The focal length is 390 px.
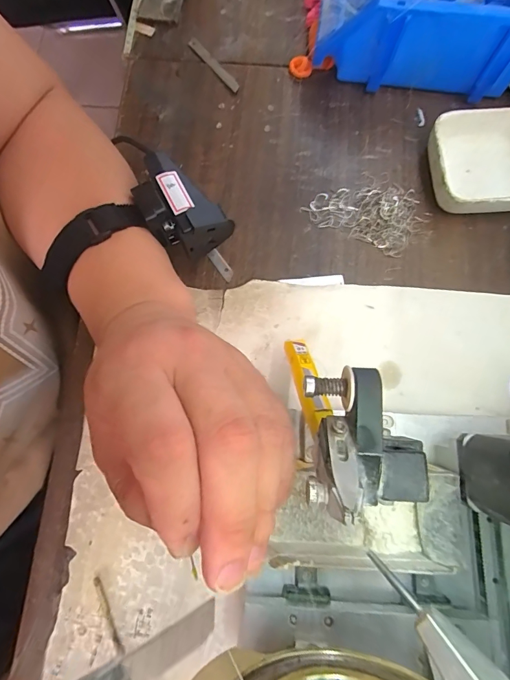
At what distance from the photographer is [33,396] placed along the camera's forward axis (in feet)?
1.03

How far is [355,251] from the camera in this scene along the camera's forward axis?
319 millimetres

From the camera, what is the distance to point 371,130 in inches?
13.09

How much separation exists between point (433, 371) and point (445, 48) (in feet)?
0.85

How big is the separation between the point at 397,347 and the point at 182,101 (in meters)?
0.29

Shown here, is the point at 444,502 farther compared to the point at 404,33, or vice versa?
the point at 404,33

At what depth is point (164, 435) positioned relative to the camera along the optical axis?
125 millimetres

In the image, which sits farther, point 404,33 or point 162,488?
point 404,33

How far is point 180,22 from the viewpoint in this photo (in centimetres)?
35.3

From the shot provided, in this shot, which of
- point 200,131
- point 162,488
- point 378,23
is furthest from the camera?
point 200,131

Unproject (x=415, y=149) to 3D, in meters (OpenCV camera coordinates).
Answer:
(0.143, -0.171, 0.335)

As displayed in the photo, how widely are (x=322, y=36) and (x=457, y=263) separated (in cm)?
22.7

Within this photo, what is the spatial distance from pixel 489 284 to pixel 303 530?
234 millimetres

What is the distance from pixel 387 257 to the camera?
31.7 cm

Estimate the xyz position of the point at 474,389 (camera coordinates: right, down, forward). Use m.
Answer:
(0.163, 0.035, 0.296)

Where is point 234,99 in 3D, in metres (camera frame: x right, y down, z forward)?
(-0.019, -0.223, 0.339)

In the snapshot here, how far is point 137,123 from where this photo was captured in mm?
339

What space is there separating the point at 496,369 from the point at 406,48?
0.27m

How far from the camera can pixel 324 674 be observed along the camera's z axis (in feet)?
0.55

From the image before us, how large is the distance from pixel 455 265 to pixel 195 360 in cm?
25.5

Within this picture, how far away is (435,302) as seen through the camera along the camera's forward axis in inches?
12.04

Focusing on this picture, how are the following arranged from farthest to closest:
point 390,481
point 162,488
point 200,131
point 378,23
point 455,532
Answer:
1. point 200,131
2. point 378,23
3. point 455,532
4. point 390,481
5. point 162,488
